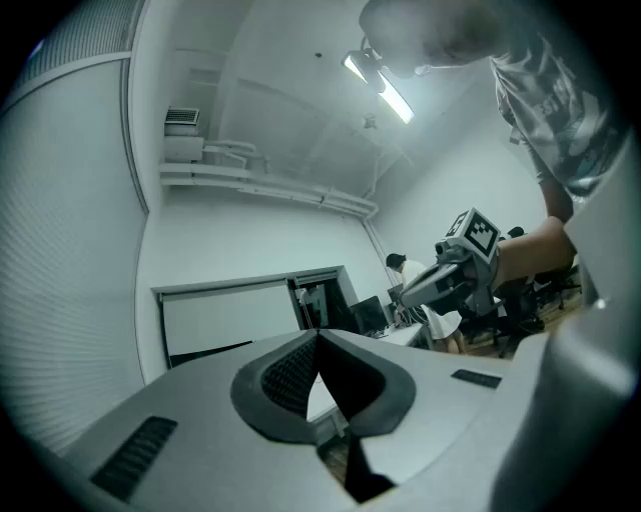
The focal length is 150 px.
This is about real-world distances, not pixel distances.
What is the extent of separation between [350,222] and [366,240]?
0.47 metres

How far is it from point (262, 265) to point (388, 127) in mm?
2947

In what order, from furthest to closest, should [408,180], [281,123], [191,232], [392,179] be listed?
[392,179], [408,180], [281,123], [191,232]

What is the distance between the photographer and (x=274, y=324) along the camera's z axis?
1420mm

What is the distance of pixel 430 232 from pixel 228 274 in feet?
9.47

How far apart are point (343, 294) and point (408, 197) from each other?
211.5cm

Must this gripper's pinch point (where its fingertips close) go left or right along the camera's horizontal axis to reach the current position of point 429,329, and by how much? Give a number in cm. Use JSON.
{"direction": "right", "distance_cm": 118.1}

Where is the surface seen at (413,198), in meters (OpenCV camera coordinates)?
(1.713, -1.034, 2.369)

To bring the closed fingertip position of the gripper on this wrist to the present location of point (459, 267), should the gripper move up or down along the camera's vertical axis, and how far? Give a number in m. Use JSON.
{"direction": "up", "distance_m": 0.036}

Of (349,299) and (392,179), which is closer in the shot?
(349,299)

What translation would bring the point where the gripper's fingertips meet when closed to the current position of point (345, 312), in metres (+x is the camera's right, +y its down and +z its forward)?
(0.369, 0.748, 1.914)

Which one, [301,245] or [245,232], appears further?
[301,245]

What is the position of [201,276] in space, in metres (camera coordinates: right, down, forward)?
(-1.050, 0.190, 1.164)

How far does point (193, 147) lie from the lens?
1132 mm

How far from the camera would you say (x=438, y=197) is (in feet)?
6.55

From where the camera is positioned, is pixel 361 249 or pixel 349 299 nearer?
pixel 349 299

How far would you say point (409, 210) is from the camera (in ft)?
8.04

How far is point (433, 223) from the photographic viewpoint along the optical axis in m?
2.11

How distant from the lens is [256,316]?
1.37m

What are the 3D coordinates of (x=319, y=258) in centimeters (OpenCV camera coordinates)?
(2.4, 3.9, 198.1)

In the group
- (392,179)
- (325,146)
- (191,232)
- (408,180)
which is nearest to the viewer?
(191,232)

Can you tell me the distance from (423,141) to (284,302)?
11.471 ft

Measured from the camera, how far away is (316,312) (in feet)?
6.06

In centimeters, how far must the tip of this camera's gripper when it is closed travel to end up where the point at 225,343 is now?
149.4

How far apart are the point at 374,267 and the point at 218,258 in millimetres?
2245

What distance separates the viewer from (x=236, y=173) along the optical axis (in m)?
1.43

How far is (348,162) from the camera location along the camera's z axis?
2512 millimetres
